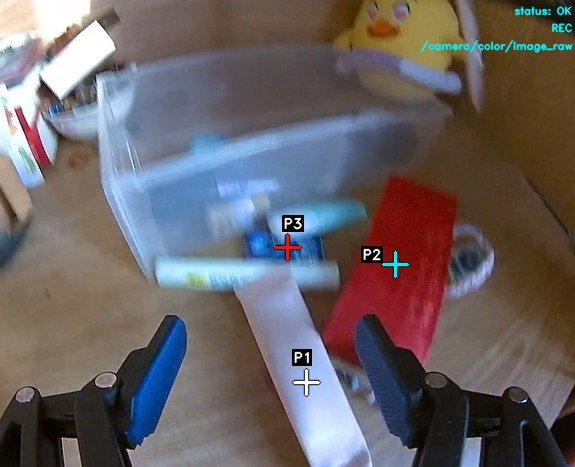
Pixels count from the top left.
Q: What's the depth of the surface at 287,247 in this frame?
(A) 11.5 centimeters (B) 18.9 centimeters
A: B
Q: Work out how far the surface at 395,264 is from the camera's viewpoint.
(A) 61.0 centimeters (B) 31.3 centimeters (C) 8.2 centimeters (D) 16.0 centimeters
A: D
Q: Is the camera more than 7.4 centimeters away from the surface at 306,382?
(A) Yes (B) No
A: A
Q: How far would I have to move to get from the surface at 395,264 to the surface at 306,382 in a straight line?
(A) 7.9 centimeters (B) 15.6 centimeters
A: A
